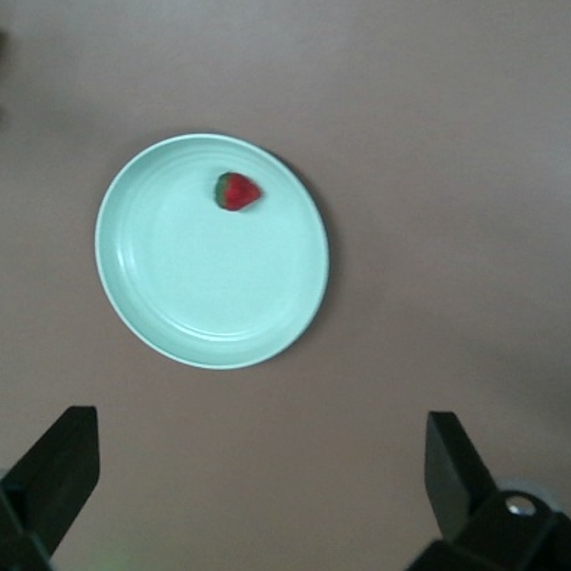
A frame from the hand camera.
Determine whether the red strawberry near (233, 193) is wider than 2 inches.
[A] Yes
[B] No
[B]
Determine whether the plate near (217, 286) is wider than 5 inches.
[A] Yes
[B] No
[A]
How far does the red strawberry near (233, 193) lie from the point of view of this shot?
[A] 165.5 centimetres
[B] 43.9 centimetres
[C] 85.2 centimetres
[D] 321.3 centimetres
[B]
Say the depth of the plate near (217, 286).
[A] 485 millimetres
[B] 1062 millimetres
[A]
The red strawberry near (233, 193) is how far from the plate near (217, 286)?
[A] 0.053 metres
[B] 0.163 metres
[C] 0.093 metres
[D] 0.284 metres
[C]
